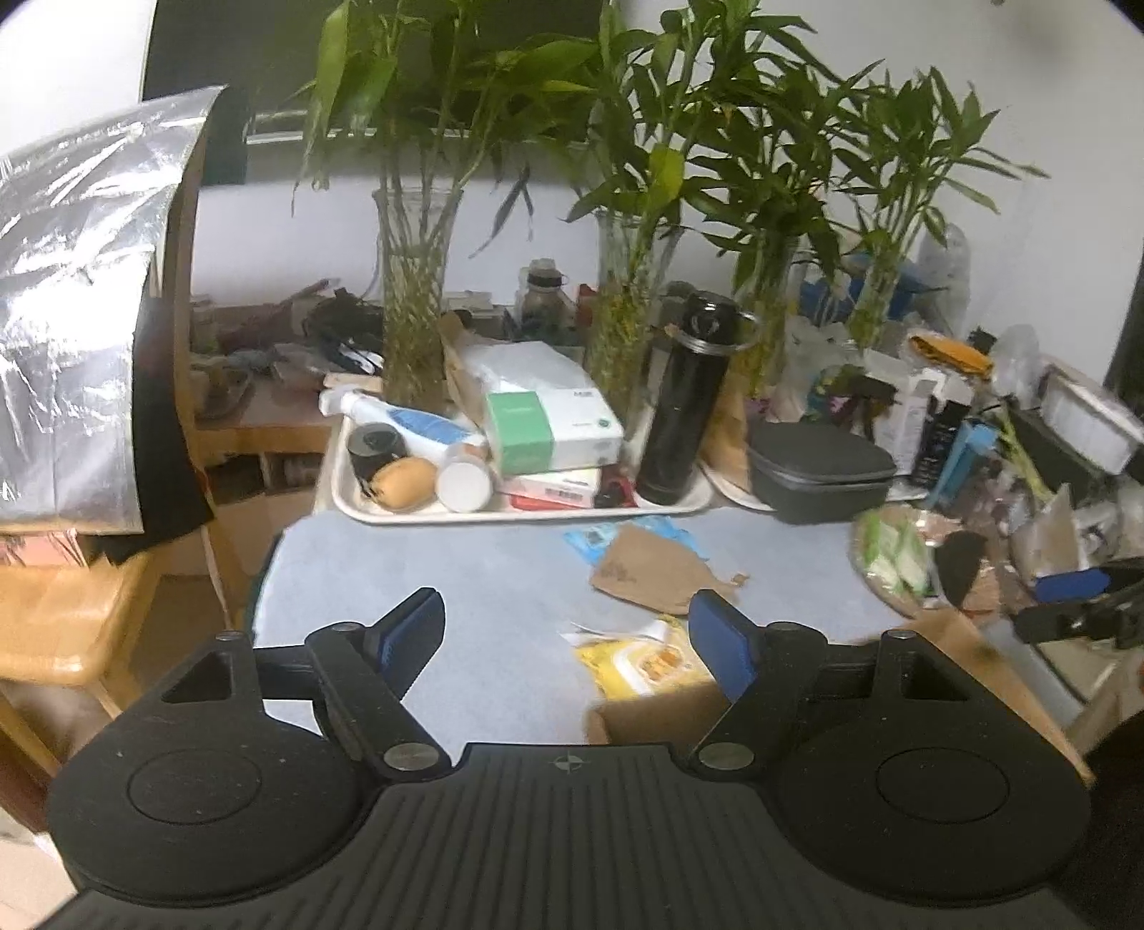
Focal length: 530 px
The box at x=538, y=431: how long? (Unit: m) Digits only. 0.136
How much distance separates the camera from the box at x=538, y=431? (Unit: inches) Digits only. 20.8
